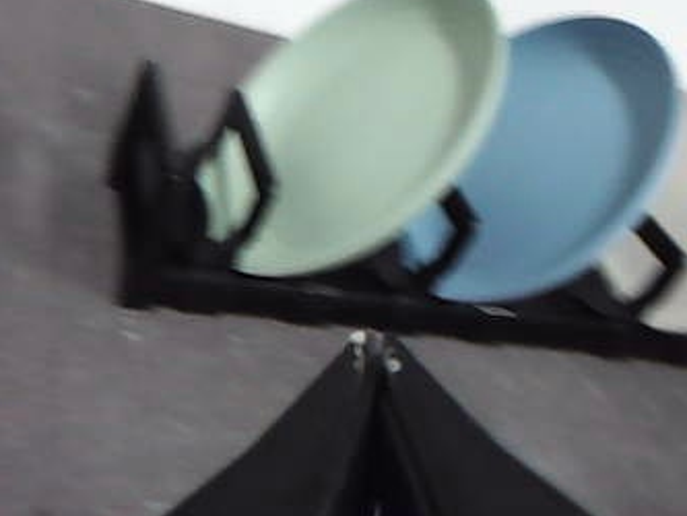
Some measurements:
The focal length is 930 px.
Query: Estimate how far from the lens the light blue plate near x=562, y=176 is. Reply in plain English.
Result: Around 54.6 cm.
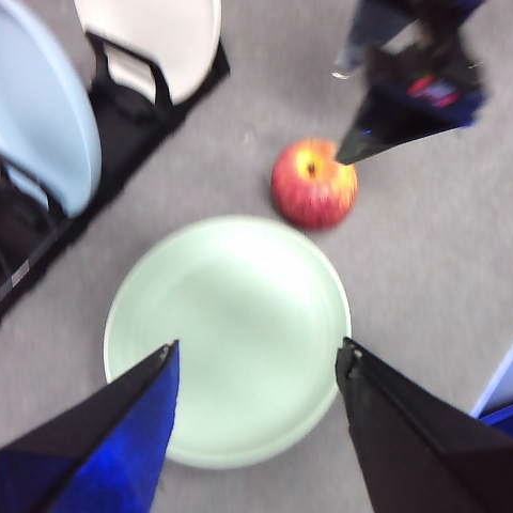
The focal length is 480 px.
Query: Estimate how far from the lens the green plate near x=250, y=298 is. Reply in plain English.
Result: Around 41.4 cm.
